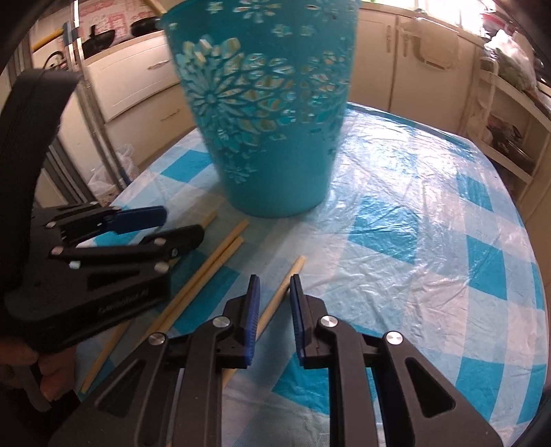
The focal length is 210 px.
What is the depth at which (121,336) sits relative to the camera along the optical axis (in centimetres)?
10.8

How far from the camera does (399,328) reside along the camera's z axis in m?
0.102

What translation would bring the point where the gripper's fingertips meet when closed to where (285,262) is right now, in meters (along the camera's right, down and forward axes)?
(0.005, -0.016, 0.010)

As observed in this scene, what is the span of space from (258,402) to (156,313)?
8.8 centimetres

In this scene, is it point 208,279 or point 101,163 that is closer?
point 208,279

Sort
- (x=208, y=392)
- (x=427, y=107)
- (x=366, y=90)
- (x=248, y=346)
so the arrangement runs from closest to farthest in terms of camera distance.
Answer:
1. (x=208, y=392)
2. (x=248, y=346)
3. (x=427, y=107)
4. (x=366, y=90)

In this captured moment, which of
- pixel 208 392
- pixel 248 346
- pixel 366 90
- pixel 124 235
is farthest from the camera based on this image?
pixel 366 90

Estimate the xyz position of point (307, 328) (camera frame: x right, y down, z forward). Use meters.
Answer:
(0.012, 0.037, 0.073)

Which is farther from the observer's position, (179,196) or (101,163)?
(101,163)

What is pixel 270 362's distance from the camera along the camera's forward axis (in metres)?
0.099

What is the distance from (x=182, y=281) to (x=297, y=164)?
11.0cm

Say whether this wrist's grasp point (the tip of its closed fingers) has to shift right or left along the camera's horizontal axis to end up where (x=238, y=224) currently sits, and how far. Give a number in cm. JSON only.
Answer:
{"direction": "left", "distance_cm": 3.0}

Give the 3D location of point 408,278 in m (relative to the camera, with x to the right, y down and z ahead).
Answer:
(0.091, 0.032, 0.122)

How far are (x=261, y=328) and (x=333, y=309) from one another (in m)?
0.043

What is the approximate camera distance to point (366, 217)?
158 millimetres

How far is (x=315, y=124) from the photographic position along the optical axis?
10.6 centimetres

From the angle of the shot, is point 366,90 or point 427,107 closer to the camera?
point 427,107

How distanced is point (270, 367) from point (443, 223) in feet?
0.589

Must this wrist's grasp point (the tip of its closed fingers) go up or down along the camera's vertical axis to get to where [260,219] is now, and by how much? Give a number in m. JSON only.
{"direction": "up", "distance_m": 0.045}

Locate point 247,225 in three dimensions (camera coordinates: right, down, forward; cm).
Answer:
(-2.2, -0.4, 16.2)

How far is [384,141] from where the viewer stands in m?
0.232

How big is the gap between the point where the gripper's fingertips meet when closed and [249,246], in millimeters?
39

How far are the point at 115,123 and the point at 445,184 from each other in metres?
1.189

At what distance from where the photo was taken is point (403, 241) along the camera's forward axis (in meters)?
0.140

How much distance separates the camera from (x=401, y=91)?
2.194 feet

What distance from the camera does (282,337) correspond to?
10.8cm

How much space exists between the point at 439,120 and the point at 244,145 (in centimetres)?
103.6
